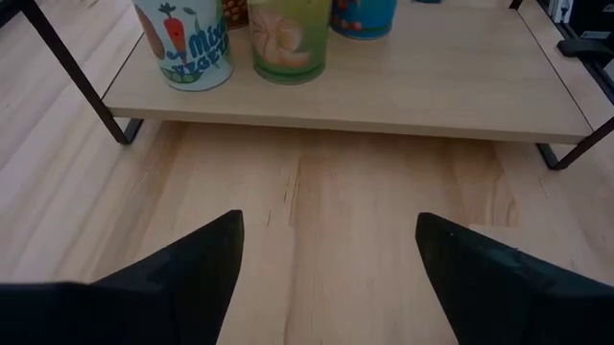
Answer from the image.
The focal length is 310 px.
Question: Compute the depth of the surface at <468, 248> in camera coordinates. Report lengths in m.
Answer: Maybe 0.080m.

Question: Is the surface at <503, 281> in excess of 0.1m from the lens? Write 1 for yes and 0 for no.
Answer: 0

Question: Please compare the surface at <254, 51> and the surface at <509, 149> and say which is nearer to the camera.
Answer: The surface at <254, 51> is nearer the lens.

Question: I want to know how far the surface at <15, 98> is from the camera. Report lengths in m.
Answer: 0.315m.

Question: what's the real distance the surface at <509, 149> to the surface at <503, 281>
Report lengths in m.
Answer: Straight line: 0.279m.

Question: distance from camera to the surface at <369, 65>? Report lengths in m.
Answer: Estimated at 0.291m.

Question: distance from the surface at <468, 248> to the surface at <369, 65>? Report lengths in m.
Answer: They're about 0.245m apart.

